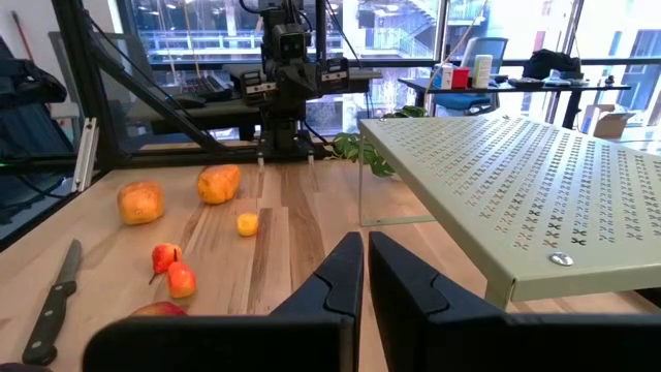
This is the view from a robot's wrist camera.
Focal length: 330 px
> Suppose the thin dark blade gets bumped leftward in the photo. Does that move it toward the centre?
no
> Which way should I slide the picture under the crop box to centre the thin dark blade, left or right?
right
